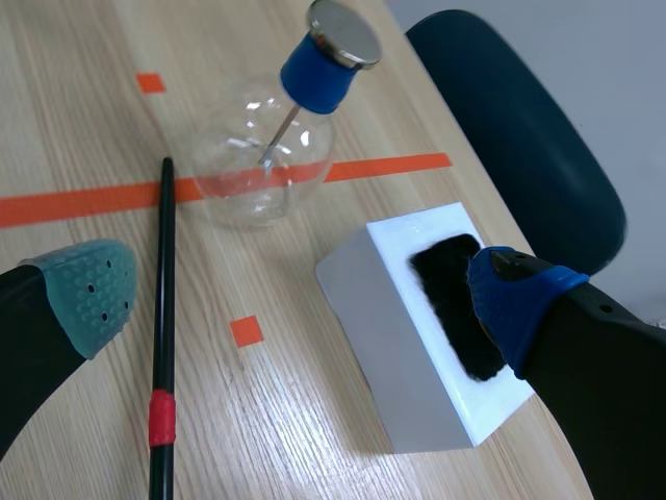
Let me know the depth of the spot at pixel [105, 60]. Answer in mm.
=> 316 millimeters
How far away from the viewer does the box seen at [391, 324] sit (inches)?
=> 10.8 inches
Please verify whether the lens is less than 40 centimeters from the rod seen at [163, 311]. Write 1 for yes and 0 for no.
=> 1
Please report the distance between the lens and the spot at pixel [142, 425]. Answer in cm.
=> 22.7 centimeters
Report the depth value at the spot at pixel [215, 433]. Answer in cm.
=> 24.5 centimeters
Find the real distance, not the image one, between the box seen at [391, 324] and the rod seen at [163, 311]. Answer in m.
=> 0.145 meters
